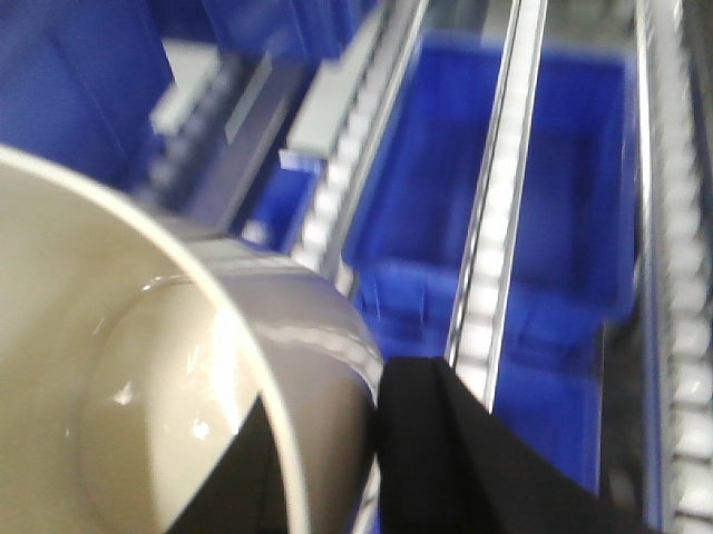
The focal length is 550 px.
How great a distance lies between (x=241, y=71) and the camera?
587 millimetres

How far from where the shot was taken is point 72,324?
0.15m

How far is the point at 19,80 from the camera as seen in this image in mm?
376

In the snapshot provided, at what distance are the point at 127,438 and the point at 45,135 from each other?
33.2 cm

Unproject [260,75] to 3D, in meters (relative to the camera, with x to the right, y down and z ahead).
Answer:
(-0.102, -0.182, 0.582)

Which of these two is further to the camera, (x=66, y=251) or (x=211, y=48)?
(x=211, y=48)

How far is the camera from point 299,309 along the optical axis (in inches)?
3.87

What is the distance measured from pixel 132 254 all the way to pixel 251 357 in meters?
0.09

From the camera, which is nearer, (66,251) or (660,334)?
(66,251)

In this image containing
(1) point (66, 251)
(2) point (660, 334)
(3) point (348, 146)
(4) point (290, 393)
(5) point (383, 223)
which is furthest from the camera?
(5) point (383, 223)

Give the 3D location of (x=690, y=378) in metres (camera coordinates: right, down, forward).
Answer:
(0.234, 0.092, 0.391)

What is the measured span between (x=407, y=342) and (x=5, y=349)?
0.68 metres

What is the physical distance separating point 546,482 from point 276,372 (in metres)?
0.04

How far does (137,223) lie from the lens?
82 mm

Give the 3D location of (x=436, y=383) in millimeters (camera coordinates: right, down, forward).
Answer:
(15, 26, 105)

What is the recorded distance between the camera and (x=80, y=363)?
6.29 inches

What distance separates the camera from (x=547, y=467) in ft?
0.25

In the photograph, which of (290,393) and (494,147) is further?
(494,147)

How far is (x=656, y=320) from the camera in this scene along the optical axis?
0.42 m

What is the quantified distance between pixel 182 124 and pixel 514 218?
1.071 feet

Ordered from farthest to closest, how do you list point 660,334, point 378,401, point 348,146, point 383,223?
point 383,223 > point 348,146 > point 660,334 > point 378,401

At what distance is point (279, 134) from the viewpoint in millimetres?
556
